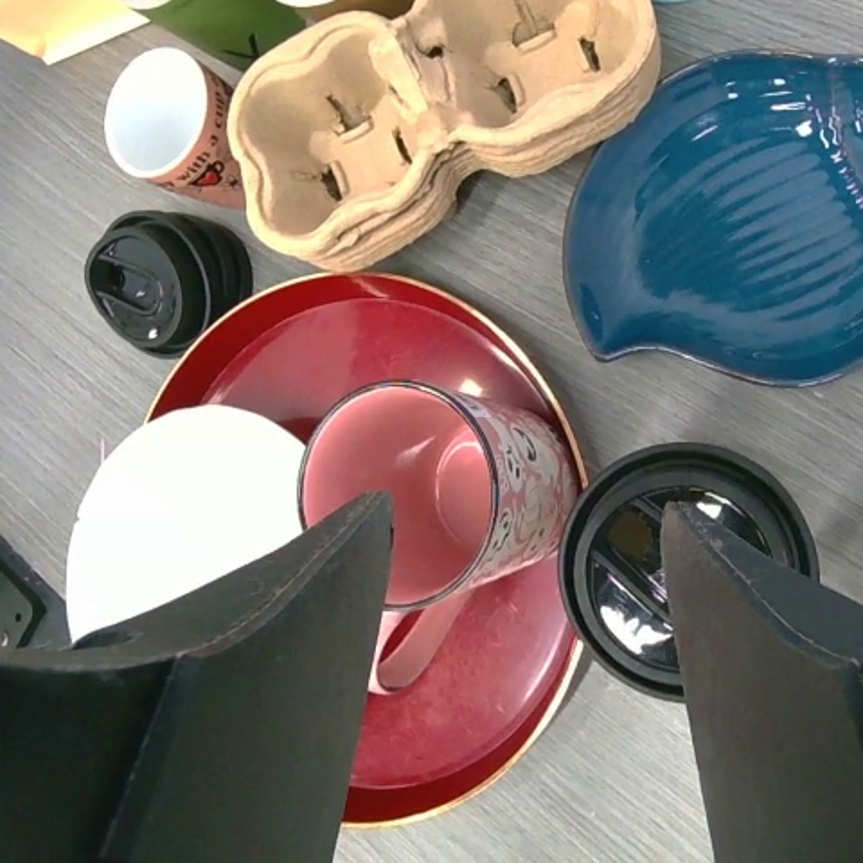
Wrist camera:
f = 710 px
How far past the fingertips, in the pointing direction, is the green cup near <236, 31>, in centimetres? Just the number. 34.1
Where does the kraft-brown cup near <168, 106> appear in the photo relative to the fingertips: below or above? Above
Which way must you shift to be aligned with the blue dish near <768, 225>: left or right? right
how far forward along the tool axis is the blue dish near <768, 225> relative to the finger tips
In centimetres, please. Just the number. 20.3
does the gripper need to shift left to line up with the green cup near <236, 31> Yep
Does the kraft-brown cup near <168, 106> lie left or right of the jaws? left
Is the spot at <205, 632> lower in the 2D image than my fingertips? Yep
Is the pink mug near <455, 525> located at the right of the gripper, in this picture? Nope
